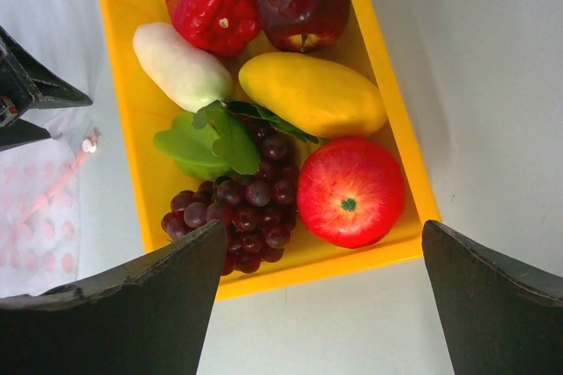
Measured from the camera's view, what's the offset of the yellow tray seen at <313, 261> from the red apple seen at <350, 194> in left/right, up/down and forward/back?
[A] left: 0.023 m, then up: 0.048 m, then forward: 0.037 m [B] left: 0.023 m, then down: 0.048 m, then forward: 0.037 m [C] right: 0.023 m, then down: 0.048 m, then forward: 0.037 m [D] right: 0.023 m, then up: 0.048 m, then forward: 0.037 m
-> B
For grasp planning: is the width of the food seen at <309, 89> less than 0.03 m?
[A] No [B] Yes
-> A
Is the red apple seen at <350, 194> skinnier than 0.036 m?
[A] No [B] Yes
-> A
